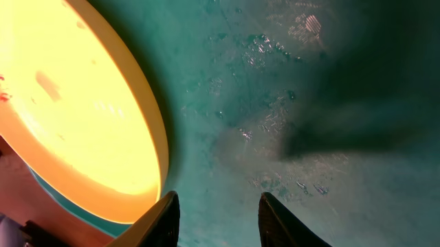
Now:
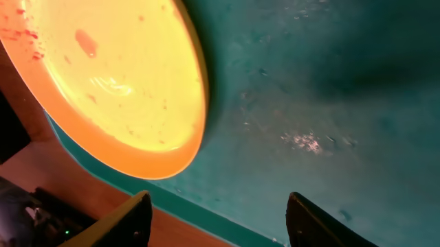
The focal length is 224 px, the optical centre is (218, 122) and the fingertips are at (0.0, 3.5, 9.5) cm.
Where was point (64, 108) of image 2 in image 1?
[35, 147]
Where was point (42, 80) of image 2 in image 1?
[12, 120]
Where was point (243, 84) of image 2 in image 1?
[201, 125]
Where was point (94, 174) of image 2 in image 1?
[73, 214]
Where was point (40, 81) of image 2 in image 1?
[10, 121]
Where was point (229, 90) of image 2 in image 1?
[188, 132]
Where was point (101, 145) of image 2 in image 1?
[74, 185]
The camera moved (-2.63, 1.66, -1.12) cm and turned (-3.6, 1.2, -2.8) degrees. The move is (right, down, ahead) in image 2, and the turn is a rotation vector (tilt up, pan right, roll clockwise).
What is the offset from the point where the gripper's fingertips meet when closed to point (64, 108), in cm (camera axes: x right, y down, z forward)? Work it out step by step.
In image 1: (35, 147)
Lens distortion: small
Without the rotation = (35, 147) rotated by (3.6, -1.2, 2.8) degrees = (27, 124)
Shift in x = 27 - 64 = -37 px
Pixels from centre = 27 - 218 = -191 px
Depth = (focal length * move right - pixels from centre * move ahead) / shift = (224 * (-2.63) - (-191) * (-1.12)) / (-37) = (-589.12 - 213.92) / (-37) = -803.04 / (-37) = 21.7 cm
Right of the camera ~ -15.1 cm
Down from the camera ~ -1.4 cm
From the fingertips = (right, down, depth) - fingertips = (-15.1, -1.4, 21.7) - (0.0, 3.5, 9.5) = (-15.1, -4.9, 12.2) cm
Would closing now pinch that exact spot? no
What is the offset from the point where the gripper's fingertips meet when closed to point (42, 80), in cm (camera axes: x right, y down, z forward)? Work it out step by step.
In image 1: (12, 120)
Lens distortion: small
Without the rotation = (12, 120) rotated by (3.6, -1.2, 2.8) degrees = (3, 95)
Shift in x = 3 - 42 = -39 px
Pixels from centre = 3 - 218 = -215 px
Depth = (focal length * move right - pixels from centre * move ahead) / shift = (224 * (-2.63) - (-215) * (-1.12)) / (-39) = (-589.12 - 240.8) / (-39) = -829.92 / (-39) = 21.3 cm
Right of the camera ~ -16.9 cm
Down from the camera ~ -4.1 cm
From the fingertips = (right, down, depth) - fingertips = (-16.9, -4.1, 21.3) - (0.0, 3.5, 9.5) = (-16.9, -7.6, 11.8) cm
Would closing now pinch that exact spot? no
